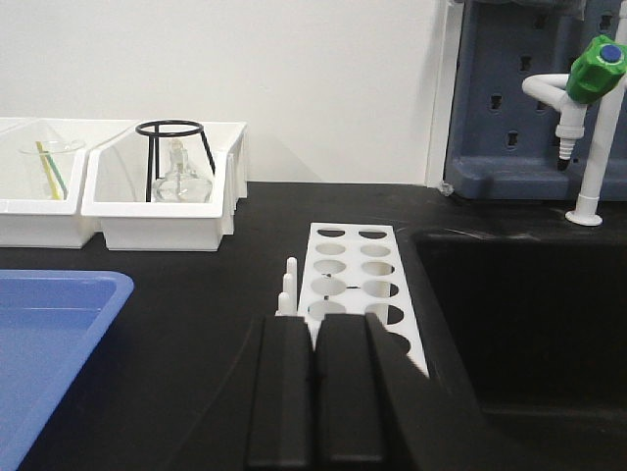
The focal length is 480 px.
Between the surface at (160, 344) and the surface at (257, 134), the lens is nearest to the surface at (160, 344).
From the viewpoint of this photo, the surface at (431, 63) is 74.8 centimetres away.
The estimated distance from the surface at (432, 372) to the surface at (257, 134) is 52.2 centimetres.
Along the camera's viewing axis, the surface at (432, 372) is 38.5 centimetres out.
In this image, the depth of the surface at (178, 348) is roughly 41.1 centimetres.
